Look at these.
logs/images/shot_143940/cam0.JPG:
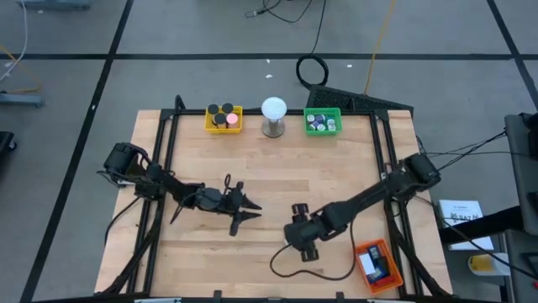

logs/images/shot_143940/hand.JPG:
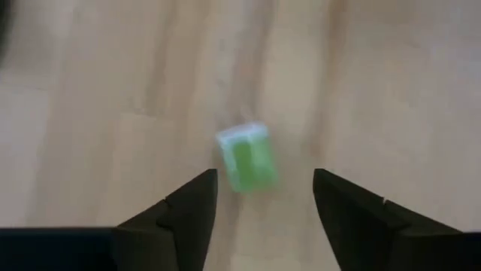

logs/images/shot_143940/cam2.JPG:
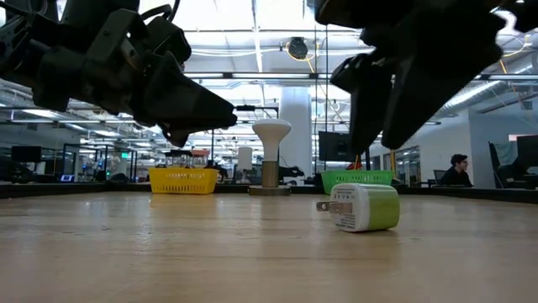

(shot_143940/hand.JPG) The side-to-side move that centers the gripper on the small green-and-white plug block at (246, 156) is 0.7 centimeters to the left.
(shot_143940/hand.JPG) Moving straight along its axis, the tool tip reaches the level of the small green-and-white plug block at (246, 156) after 2.9 centimeters.
